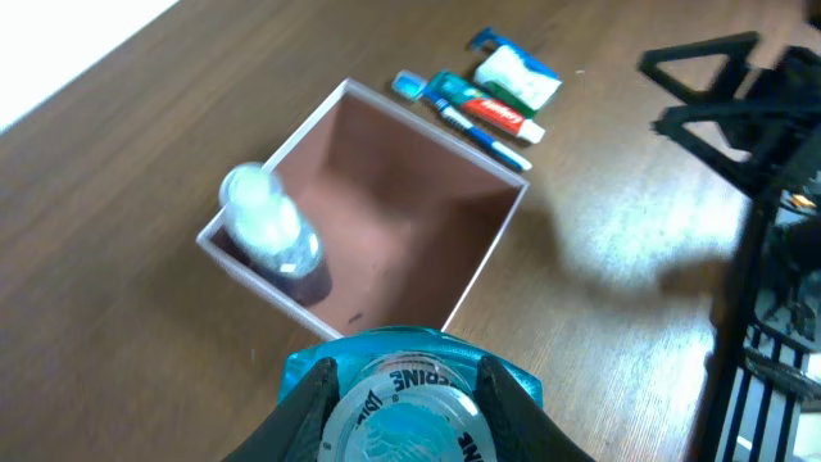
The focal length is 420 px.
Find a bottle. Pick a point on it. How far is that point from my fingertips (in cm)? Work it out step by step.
Where the fingertips would meet: at (407, 379), depth: about 9.5 cm
Bottle: at (272, 232), depth: about 27.7 cm
Ahead = object depth - fingertip depth = 27.7 - 9.5 = 18.2 cm
Right of the fingertips: about -9.1 cm
Down from the fingertips: about -3.3 cm
Straight-line distance = sqrt(ahead^2 + right^2 + down^2) = sqrt(18.2^2 + (-9.1)^2 + (-3.3)^2) = 20.6 cm
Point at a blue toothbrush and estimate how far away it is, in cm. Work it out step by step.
Pixel: (408, 85)
Edges: (397, 77), (531, 164)
Size in the image = sqrt((531 - 397)^2 + (164 - 77)^2) = 160 px
Real size: about 18.8 cm
Distance = focal length * real size / size in the image = 420 * 18.8 / 160 = 49.4 cm
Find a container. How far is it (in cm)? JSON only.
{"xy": [406, 198], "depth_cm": 44.3}
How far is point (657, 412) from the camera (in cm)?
37.8
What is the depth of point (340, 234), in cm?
42.1
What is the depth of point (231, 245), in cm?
32.0
